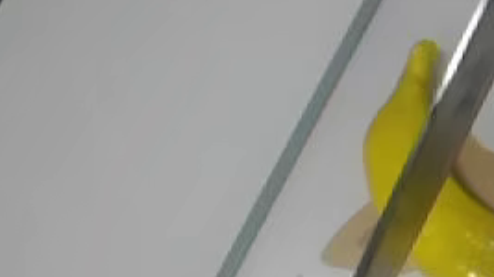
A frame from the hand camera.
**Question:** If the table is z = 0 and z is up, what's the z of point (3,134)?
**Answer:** roughly 0.0 centimeters

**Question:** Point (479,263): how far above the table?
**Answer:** roughly 3.9 centimeters

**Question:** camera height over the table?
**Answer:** roughly 36.8 centimeters

